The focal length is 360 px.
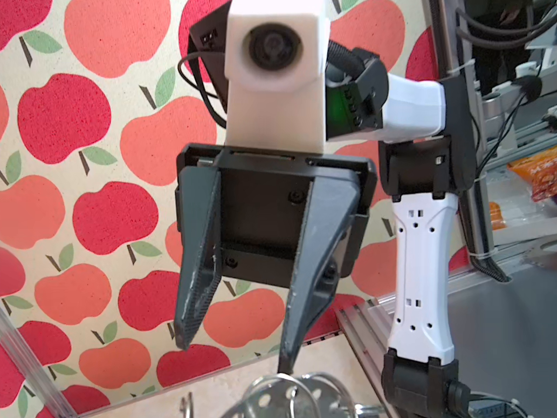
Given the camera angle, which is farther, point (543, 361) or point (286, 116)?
point (543, 361)

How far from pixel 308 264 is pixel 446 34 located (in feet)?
2.158

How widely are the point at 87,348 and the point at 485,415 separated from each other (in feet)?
2.499

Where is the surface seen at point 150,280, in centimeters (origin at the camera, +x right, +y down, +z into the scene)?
(-28.4, 14.6, 74.7)

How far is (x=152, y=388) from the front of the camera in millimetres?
836

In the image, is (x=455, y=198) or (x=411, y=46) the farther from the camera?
(x=411, y=46)

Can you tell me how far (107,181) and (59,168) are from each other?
0.324 ft

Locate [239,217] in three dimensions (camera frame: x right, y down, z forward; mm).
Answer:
(-23, 4, 196)

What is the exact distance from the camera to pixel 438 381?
0.482 meters

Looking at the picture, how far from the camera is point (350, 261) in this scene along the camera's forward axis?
20.4 centimetres

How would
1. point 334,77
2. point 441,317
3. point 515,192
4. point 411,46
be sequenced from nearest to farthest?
point 334,77
point 441,317
point 411,46
point 515,192

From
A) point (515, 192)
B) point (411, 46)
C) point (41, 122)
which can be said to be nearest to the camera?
point (41, 122)

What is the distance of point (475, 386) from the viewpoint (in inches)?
24.62

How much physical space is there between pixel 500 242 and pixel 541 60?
326 millimetres

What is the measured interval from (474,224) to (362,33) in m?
0.405

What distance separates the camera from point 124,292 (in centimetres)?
74.4

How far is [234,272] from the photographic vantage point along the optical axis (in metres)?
0.208

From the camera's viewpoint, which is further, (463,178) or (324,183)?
(463,178)

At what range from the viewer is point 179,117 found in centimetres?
66.1

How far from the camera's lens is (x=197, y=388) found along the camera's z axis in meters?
0.755

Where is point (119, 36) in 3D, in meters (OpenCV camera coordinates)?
(-0.276, -0.279, 0.601)

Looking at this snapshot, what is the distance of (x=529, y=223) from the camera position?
89.4 cm

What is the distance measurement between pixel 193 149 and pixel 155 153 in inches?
19.99
